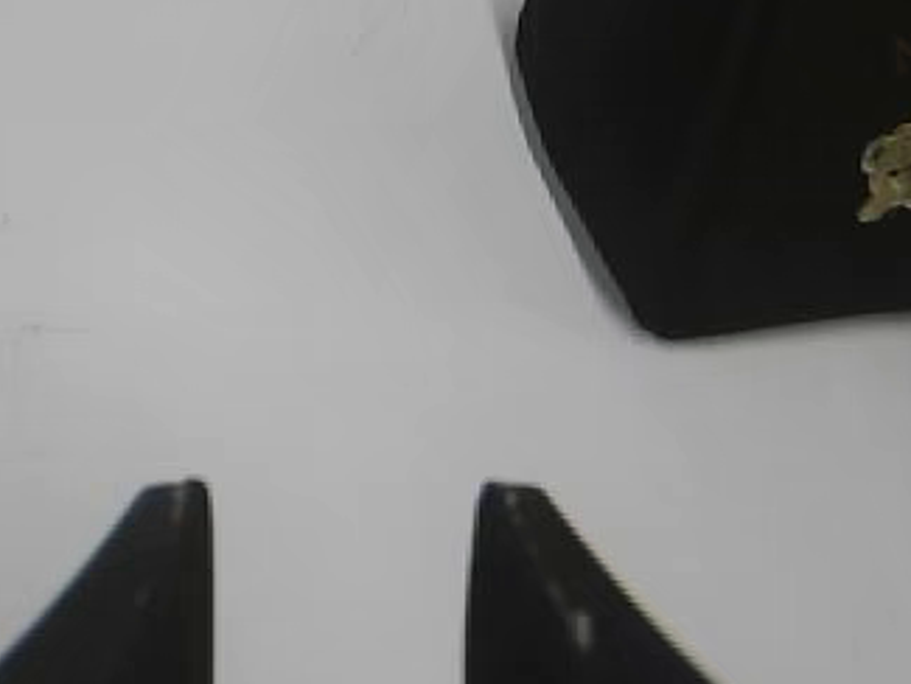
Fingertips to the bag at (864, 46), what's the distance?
My estimate: 325mm.
